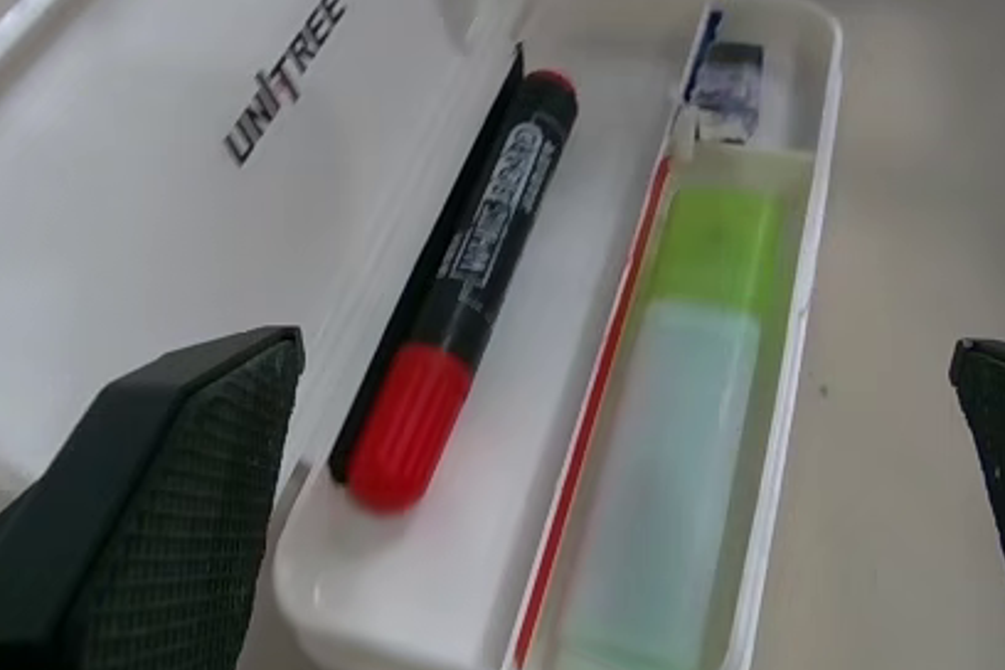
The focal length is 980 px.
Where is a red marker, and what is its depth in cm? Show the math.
Location: (427, 380)
Edges: (436, 279), (498, 305)
Apparent size = sqrt((498 - 436)**2 + (305 - 279)**2) = 67 px
Physical size ~ 1.4 cm
Distance from the camera = focal length * physical size / apparent size = 980 * 1.4 / 67 = 20.5 cm
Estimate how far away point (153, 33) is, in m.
0.15
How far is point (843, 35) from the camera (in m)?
0.28
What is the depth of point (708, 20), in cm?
27.1
